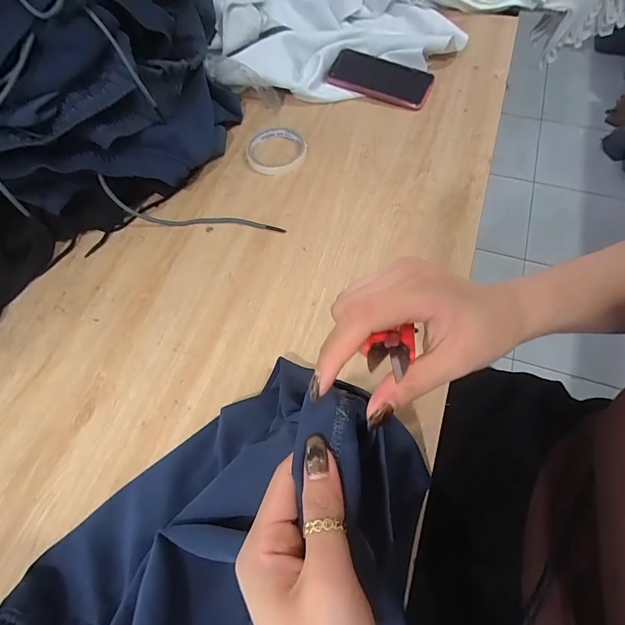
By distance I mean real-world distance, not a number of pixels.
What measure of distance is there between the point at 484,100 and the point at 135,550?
0.726 metres

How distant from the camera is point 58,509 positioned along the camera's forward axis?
0.371 metres

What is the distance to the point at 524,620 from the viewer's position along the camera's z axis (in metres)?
0.274

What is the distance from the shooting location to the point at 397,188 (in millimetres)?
537

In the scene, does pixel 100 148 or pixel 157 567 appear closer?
pixel 157 567

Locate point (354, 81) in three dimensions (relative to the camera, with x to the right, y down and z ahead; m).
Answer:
(0.067, -0.371, 0.627)

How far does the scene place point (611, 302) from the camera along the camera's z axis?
263 mm

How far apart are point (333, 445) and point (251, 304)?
28.9cm

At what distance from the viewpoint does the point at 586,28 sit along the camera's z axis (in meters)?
0.749

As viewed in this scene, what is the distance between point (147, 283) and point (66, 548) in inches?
11.16

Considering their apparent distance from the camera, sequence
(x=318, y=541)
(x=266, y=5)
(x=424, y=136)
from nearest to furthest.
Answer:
1. (x=318, y=541)
2. (x=424, y=136)
3. (x=266, y=5)

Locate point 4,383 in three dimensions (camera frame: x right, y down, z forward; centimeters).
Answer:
(-34.3, 7.9, 43.4)

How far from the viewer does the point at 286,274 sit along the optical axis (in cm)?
48.2

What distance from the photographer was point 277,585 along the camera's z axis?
16.5 cm

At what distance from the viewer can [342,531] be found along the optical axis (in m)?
0.170

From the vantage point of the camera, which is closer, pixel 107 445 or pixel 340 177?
pixel 107 445

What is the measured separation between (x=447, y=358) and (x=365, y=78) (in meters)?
0.600

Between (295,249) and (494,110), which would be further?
(494,110)

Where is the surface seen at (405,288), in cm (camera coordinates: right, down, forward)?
(4.6, -1.2, 19.1)

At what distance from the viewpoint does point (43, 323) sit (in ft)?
1.535

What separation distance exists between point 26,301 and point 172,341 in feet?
0.665

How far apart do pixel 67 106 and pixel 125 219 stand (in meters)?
0.145

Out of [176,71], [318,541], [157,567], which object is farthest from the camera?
[176,71]
